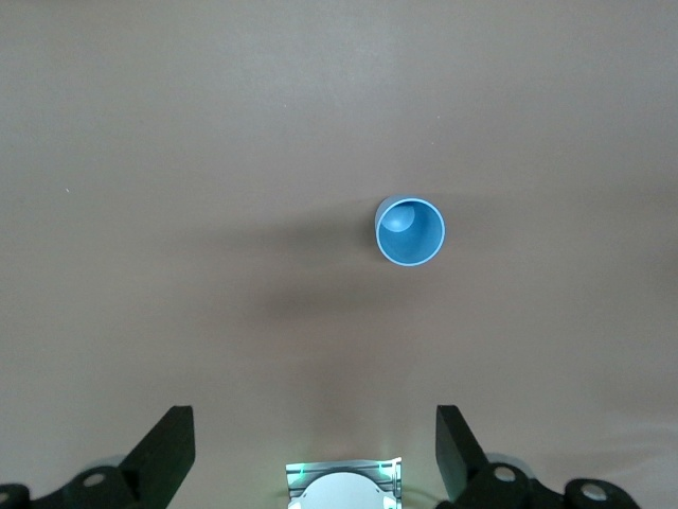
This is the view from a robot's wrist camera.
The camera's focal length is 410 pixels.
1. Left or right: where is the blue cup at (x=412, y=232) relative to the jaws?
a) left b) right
b
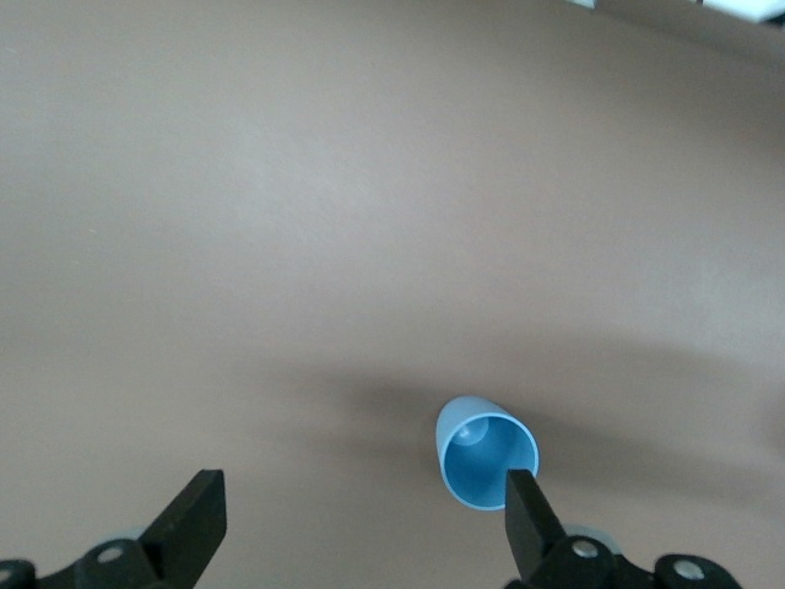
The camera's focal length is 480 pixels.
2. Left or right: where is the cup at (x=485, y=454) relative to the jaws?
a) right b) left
a
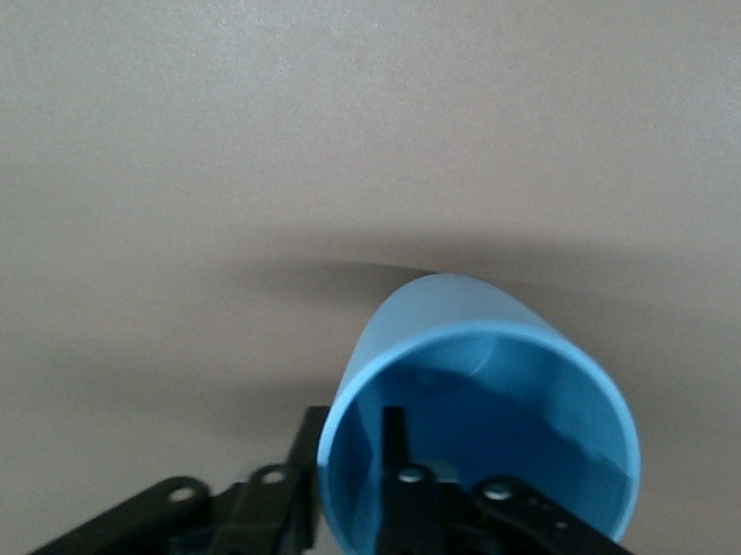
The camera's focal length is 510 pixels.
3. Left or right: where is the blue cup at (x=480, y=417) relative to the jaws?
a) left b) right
b
